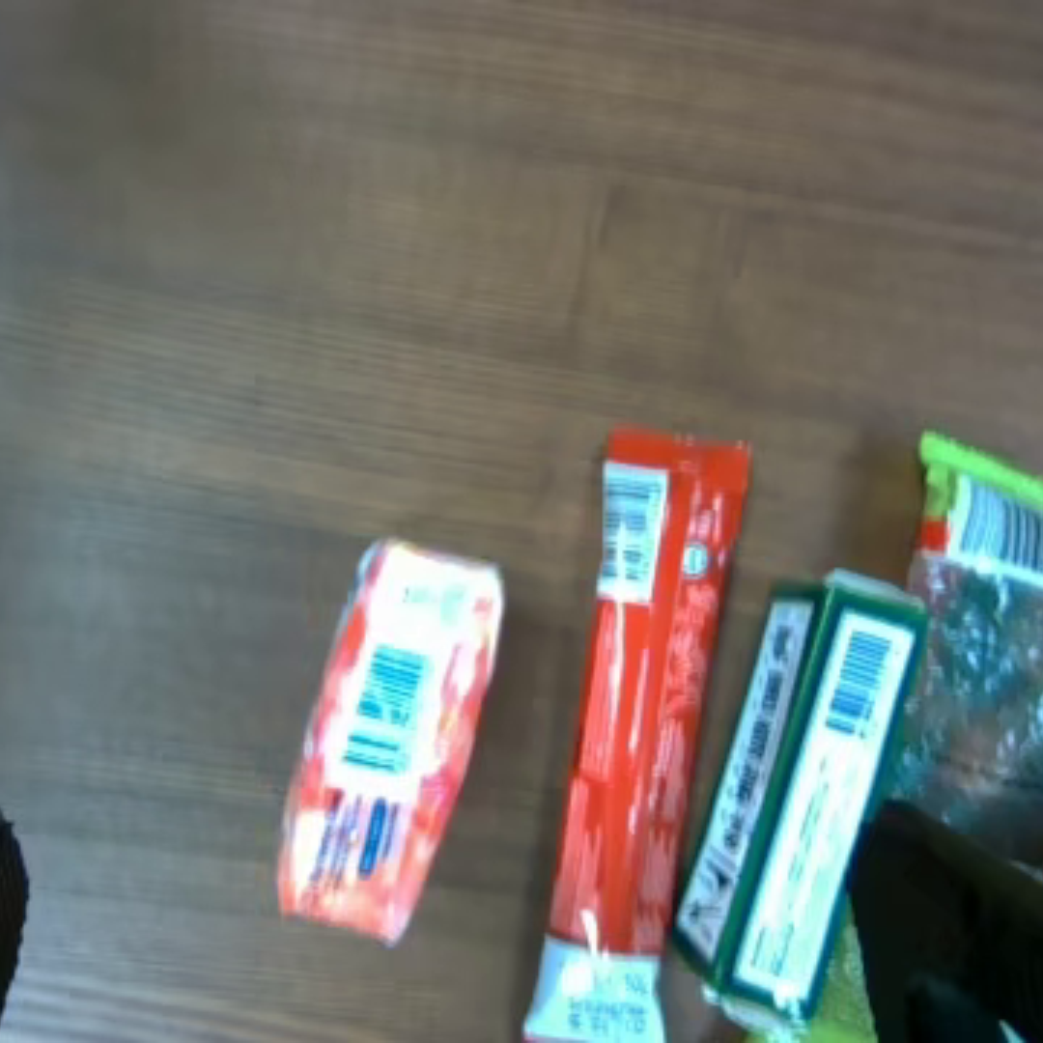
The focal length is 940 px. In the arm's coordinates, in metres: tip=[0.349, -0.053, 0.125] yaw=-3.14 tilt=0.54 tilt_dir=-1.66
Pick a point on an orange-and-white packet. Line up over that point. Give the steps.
Orange-and-white packet: pixel (378, 777)
Spot straight below the gripper: (412, 736)
Gap right in the picture ~ -0.006 m
Gap up in the picture ~ -0.008 m
Picture right, in the arm's axes = (cos(yaw), sin(yaw)) = (cos(-3.14), sin(-3.14)) = (-1.000, -0.002)
Picture up, in the arm's axes = (-sin(yaw), cos(yaw)) = (0.002, -1.000)
Move = gap right * picture right + gap up * picture up = -0.006 * (-1.000, -0.002) + (-0.008) * (0.002, -1.000) = (0.006, 0.008) m
Goal = tip + move = (0.349, -0.053) + (0.006, 0.008) = (0.355, -0.045) m
Distance to move = sqrt(0.006**2 + 0.008**2) = 0.010 m
Already lined up (within 0.02 m)? 0.010 < 0.02, so yes
